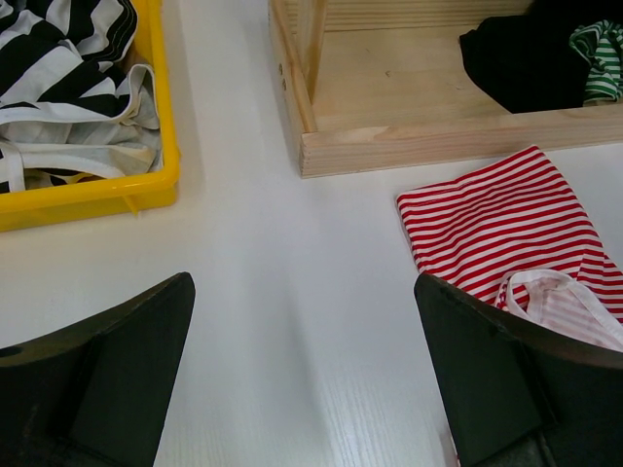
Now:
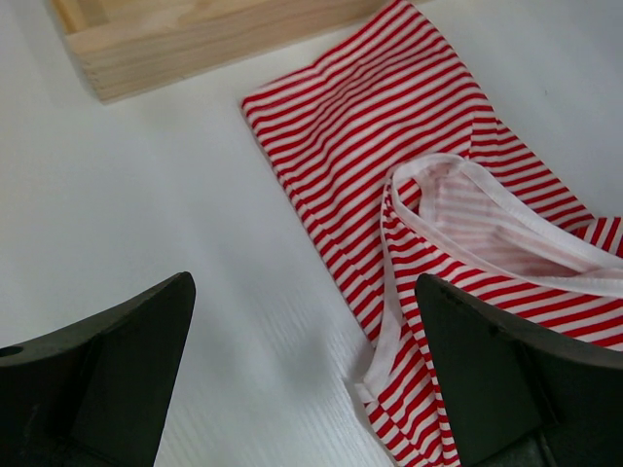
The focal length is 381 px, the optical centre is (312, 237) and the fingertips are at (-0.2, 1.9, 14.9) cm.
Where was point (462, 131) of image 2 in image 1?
[574, 257]
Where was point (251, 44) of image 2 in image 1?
[414, 158]
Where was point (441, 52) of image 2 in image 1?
[563, 192]
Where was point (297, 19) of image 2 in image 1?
[452, 148]
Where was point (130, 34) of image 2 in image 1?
[342, 140]
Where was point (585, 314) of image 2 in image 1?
out of view
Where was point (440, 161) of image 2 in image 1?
[551, 277]
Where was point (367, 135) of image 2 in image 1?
[492, 243]
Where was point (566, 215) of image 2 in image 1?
out of view
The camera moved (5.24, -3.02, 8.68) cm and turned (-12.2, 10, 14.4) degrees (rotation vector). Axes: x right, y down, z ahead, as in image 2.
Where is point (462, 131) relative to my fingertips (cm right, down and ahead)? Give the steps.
In image 1: (574, 257)
Lens distortion: small, but the parallax is too slight for a reliable depth
Depth ≈ 28.1 cm
Right of the camera = (x - centre x) * depth / focal length = (462 - 312) * 28.1 / 381 = 11.1 cm
Down from the camera = (y - centre y) * depth / focal length = (131 - 237) * 28.1 / 381 = -7.8 cm
From the fingertips = (right, down, depth) - fingertips = (11.1, -7.8, 28.1) - (-0.2, 1.9, 14.9) = (11.3, -9.7, 13.2) cm
Would closing now pinch that exact spot? no
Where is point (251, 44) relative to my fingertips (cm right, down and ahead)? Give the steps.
In image 1: (414, 158)
Lens distortion: small
Corrected for the turn = (414, 158) rotated by (12.2, -10, -14.4) degrees = (316, 56)
Parallax in x = 316 - 251 = 65 px
Pixels from centre = 316 - 312 = 4 px
Depth = (focal length * move right - pixels from centre * move ahead) / parallax = (381 * 5.24 - 4 * 8.68) / 65 = (1996.44 - 34.72) / 65 = 1961.72 / 65 = 30.2 cm
Right of the camera ≈ -4.9 cm
Down from the camera ≈ -15.4 cm
From the fingertips = (right, down, depth) - fingertips = (-4.9, -15.4, 30.2) - (-0.2, 1.9, 14.9) = (-4.7, -17.3, 15.3) cm
Would closing now pinch that exact spot? no
